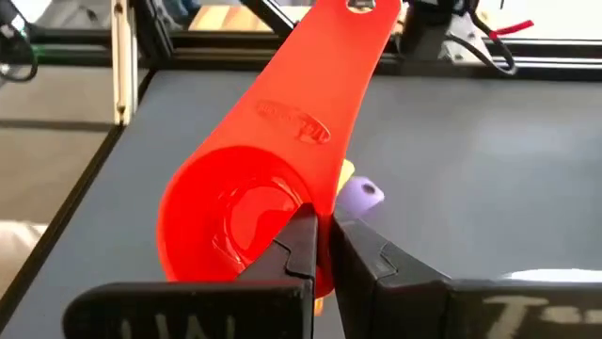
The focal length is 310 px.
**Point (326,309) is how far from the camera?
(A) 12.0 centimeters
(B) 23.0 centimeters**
B

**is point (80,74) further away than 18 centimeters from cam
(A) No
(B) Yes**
B

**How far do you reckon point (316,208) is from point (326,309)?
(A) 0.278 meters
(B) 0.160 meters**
B

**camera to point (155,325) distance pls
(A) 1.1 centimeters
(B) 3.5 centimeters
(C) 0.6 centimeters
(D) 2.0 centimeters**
B

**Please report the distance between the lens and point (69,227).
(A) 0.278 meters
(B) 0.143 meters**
A

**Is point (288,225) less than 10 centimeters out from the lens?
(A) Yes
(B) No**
A

